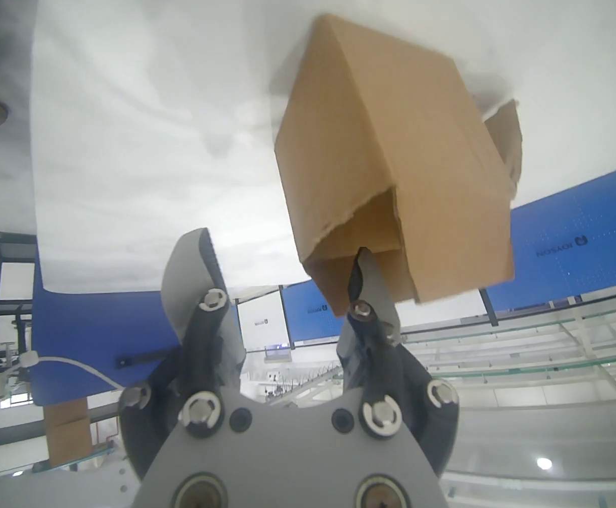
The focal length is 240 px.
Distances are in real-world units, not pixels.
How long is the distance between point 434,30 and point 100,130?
173 millimetres

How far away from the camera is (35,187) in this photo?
0.137m

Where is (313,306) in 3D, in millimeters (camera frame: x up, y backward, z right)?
(-836, -3839, 80)

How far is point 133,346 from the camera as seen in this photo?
1.538 feet

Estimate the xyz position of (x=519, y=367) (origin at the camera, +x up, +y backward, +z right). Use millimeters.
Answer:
(-1935, -4058, 3607)

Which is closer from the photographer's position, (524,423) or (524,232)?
(524,232)

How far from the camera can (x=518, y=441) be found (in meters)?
3.509

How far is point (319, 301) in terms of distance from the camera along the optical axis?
12.364 ft

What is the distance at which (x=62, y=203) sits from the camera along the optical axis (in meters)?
0.159

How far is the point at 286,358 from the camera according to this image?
588.0 centimetres

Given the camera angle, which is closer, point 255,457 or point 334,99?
point 255,457

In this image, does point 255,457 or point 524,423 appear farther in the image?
point 524,423

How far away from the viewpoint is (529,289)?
2.223m

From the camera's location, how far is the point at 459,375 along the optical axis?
452.1 centimetres

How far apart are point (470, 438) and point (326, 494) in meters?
5.615

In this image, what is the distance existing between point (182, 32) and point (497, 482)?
199.07 inches

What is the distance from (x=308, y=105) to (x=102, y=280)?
1.350 ft
